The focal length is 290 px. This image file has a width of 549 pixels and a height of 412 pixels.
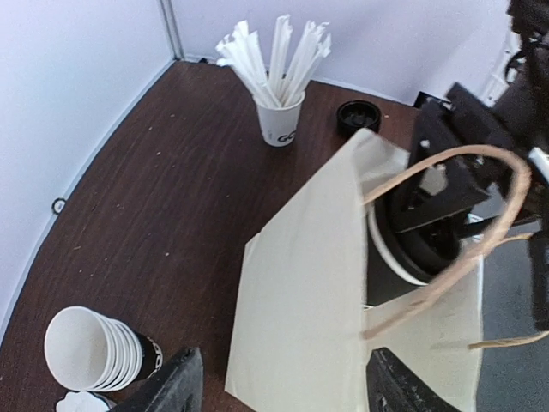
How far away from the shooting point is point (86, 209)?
1.602 feet

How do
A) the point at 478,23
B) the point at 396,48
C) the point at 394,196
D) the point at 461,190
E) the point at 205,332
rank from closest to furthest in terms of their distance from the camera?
the point at 461,190 < the point at 394,196 < the point at 205,332 < the point at 478,23 < the point at 396,48

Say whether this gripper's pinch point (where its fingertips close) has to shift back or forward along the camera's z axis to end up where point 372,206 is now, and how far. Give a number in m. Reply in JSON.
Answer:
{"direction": "forward", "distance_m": 0.115}

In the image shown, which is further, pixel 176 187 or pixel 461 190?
pixel 176 187

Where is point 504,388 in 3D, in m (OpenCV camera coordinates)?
(0.380, 0.296, 0.329)

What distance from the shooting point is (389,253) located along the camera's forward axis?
0.193m

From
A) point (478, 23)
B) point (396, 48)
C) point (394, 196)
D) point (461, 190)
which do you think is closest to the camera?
point (461, 190)

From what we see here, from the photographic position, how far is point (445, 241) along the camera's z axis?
198mm

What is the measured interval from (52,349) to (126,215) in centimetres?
30.5

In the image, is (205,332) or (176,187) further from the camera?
(176,187)

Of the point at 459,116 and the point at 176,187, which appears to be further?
the point at 176,187

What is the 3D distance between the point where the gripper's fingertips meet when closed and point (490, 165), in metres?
0.131

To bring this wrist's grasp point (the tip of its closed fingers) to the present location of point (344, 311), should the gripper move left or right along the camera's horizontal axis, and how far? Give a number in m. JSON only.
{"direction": "right", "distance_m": 0.030}

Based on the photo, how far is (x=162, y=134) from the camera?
0.577m

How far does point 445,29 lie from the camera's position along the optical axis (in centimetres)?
47.9

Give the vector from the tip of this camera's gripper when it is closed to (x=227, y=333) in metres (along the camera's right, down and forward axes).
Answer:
(-0.081, 0.121, 0.302)

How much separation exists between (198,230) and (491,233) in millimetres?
433

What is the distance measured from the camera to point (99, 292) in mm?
413

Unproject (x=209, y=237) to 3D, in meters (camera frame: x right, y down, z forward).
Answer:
(-0.120, 0.037, 0.466)

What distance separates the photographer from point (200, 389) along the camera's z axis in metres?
0.092

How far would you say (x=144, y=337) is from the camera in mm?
339

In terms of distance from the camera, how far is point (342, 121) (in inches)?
21.17

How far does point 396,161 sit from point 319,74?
1.999 ft

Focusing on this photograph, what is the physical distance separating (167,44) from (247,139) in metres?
0.455

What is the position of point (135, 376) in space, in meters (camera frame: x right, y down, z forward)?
(-0.174, 0.191, 0.275)

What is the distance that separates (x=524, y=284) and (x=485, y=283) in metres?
0.106

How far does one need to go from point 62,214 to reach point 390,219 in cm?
60.9
